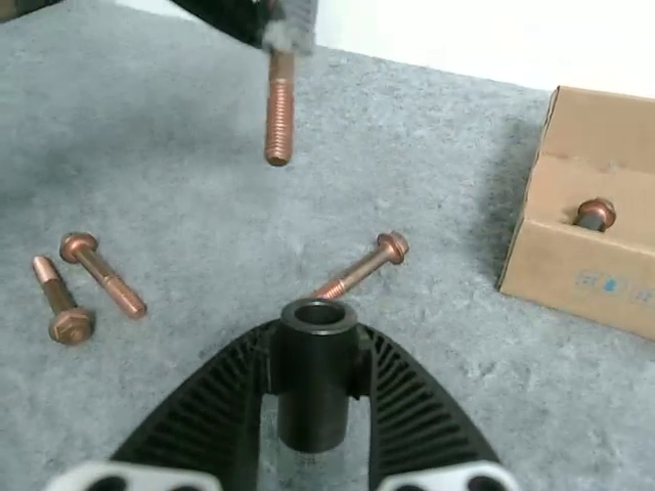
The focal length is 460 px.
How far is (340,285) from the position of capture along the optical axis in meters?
0.248

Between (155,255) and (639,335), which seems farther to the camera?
(155,255)

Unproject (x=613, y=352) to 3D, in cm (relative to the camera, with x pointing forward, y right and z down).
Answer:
(22.3, 13.2, 5.1)

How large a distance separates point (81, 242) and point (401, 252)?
0.187 metres

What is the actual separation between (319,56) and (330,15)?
4.2cm

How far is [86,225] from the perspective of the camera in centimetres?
29.9

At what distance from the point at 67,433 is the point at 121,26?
0.509 metres

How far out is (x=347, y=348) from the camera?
11.1cm

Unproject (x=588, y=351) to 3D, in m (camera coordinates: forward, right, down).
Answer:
(0.224, 0.121, 0.051)

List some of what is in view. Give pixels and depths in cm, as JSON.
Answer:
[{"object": "held bolt", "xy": [278, 113], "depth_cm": 16.3}, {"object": "black sleeve", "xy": [315, 368], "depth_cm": 10.9}]

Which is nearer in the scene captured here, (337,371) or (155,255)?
(337,371)

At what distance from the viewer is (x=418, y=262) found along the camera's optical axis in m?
0.268

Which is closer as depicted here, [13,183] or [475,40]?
[13,183]

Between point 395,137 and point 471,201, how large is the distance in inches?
3.57

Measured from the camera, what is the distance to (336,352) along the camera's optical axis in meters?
0.110

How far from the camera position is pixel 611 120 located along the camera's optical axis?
30.7 cm

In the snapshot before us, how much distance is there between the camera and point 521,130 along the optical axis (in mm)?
366

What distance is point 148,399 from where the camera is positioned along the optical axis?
0.696 feet
